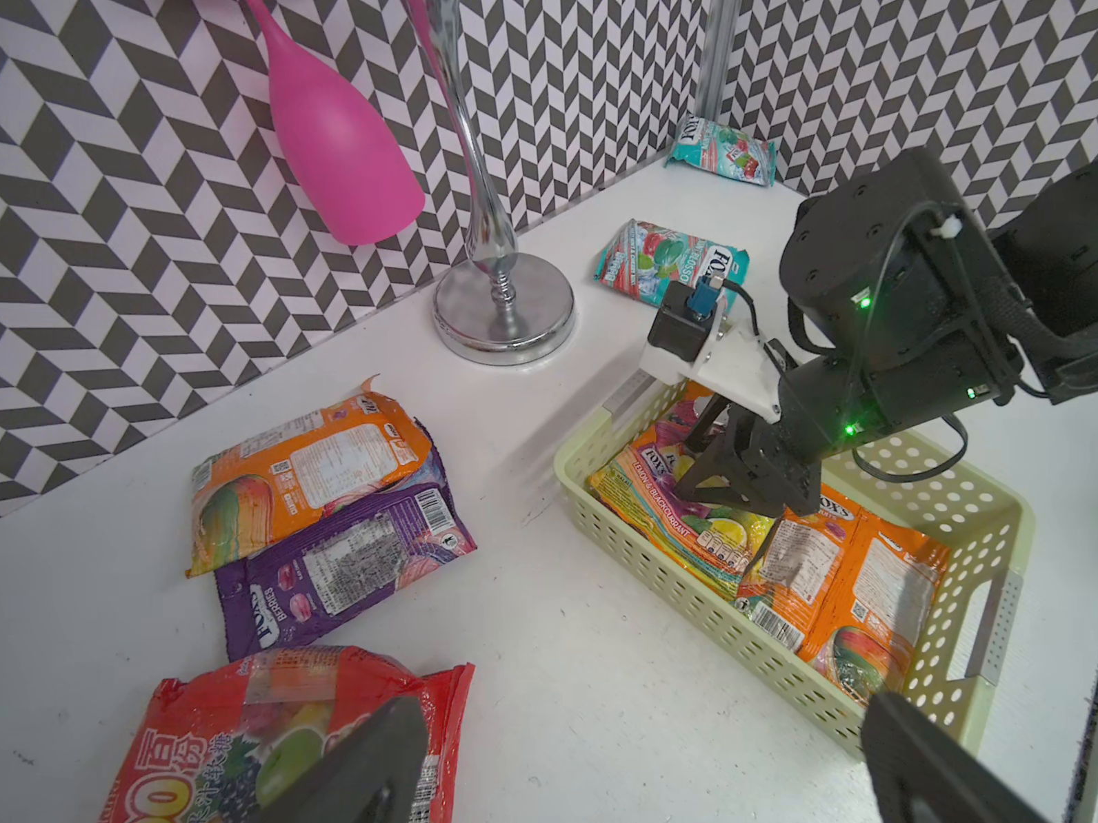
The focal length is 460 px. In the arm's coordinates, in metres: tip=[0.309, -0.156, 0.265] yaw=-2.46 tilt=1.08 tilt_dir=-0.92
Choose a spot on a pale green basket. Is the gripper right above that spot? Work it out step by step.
Pale green basket: at (961, 506)
Where the gripper would land: (597, 763)
Error right in the picture: about 0.278 m
Error up in the picture: about 0.156 m
Picture right, in the arm's axes = (cos(yaw), sin(yaw)) = (cos(-2.46), sin(-2.46)) = (-0.777, -0.630)
Picture up, in the arm's axes = (-sin(yaw), cos(yaw)) = (0.630, -0.777)
Move = error right * picture right + error up * picture up = 0.278 * (-0.777, -0.630) + 0.156 * (0.630, -0.777) = (-0.118, -0.296) m
New position = tip + move = (0.309, -0.156) + (-0.118, -0.296) = (0.191, -0.452) m
Distance to move = sqrt((-0.118)^2 + (-0.296)^2) = 0.319 m
Lined up (within 0.02 m)? 0.319 >= 0.02, so no
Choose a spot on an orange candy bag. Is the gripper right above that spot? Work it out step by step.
Orange candy bag: at (796, 564)
Where the gripper would land: (597, 763)
Error right in the picture: about 0.150 m
Error up in the picture: about 0.120 m
Picture right, in the arm's axes = (cos(yaw), sin(yaw)) = (cos(-2.46), sin(-2.46)) = (-0.777, -0.630)
Picture up, in the arm's axes = (-sin(yaw), cos(yaw)) = (0.630, -0.777)
Move = error right * picture right + error up * picture up = 0.150 * (-0.777, -0.630) + 0.120 * (0.630, -0.777) = (-0.041, -0.188) m
New position = tip + move = (0.309, -0.156) + (-0.041, -0.188) = (0.268, -0.344) m
Distance to move = sqrt((-0.041)^2 + (-0.188)^2) = 0.192 m
Lined up (within 0.02 m)? 0.192 >= 0.02, so no
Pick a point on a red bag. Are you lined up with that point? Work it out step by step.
Red bag: at (234, 730)
Where the gripper would land: (597, 763)
Error right in the picture: about -0.200 m
Error up in the picture: about 0.011 m
Picture right, in the arm's axes = (cos(yaw), sin(yaw)) = (cos(-2.46), sin(-2.46)) = (-0.777, -0.630)
Picture up, in the arm's axes = (-sin(yaw), cos(yaw)) = (0.630, -0.777)
Move = error right * picture right + error up * picture up = -0.200 * (-0.777, -0.630) + 0.011 * (0.630, -0.777) = (0.162, 0.117) m
New position = tip + move = (0.309, -0.156) + (0.162, 0.117) = (0.471, -0.039) m
Distance to move = sqrt(0.162^2 + 0.117^2) = 0.200 m
Lined up (within 0.02 m)? 0.200 >= 0.02, so no
